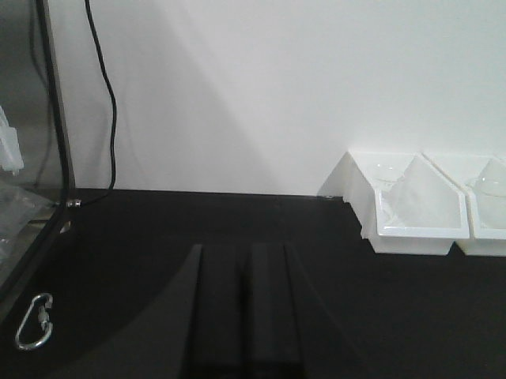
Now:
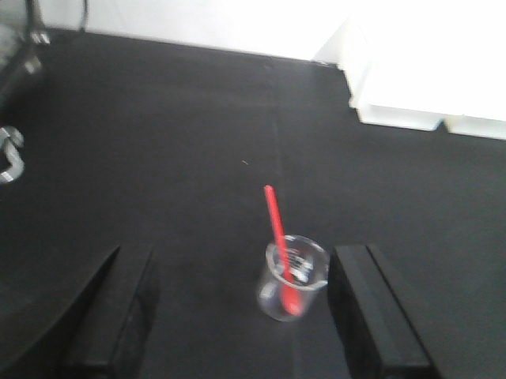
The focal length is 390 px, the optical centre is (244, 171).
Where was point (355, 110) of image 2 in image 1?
[367, 241]
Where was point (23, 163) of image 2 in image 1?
[51, 325]
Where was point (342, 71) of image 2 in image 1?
[348, 203]
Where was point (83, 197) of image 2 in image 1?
hidden
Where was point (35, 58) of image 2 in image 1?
[68, 221]
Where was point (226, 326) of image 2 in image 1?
out of view
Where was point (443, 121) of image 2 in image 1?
[455, 245]
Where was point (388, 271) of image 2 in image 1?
out of view
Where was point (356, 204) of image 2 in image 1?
[384, 342]
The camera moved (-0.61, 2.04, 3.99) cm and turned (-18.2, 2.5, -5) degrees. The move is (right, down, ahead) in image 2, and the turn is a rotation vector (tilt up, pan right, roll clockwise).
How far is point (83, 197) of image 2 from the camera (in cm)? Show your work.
In image 1: hidden, so can't triangulate
Depth by eye ≈ 47.0 cm
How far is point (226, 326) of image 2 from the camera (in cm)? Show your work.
In image 1: out of view, so can't triangulate
Depth by eye ≈ 38.1 cm
